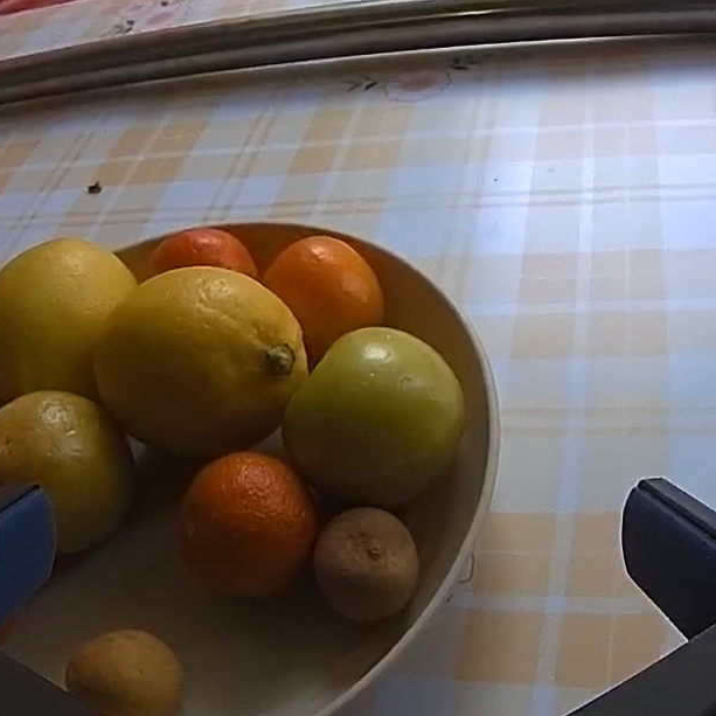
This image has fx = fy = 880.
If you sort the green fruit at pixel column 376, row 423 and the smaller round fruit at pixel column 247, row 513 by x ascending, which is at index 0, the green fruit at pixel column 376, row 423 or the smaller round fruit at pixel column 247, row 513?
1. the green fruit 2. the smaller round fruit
2
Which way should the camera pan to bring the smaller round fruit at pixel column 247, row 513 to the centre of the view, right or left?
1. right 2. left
2
